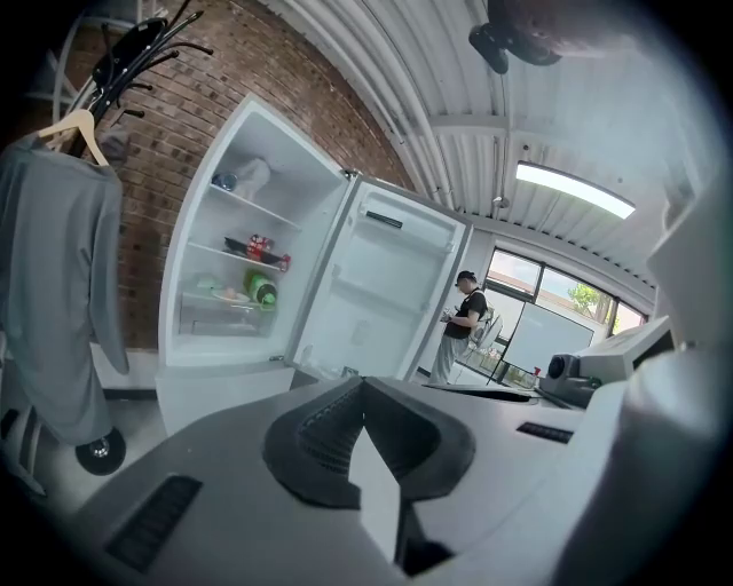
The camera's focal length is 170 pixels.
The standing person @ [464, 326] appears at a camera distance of 1.63 meters.
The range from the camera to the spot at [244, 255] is 0.66 meters.
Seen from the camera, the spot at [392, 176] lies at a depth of 1.66 meters.
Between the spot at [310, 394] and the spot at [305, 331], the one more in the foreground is the spot at [310, 394].
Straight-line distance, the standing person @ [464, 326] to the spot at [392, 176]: 1.78 meters.
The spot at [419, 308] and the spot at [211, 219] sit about 0.98 meters from each other.
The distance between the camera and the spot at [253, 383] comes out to 0.53 meters.
